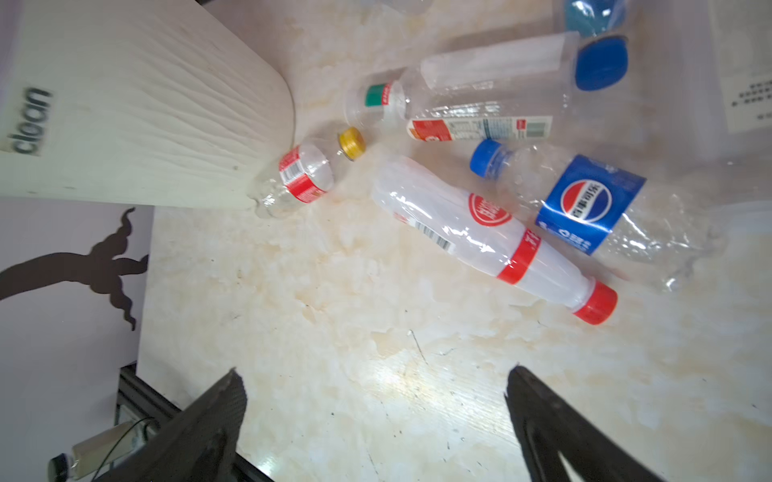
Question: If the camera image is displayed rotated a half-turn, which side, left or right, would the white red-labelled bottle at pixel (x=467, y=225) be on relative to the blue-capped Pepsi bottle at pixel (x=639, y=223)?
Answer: Right

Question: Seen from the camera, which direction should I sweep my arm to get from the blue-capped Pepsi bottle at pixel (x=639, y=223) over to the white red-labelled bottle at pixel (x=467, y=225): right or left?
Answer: Left

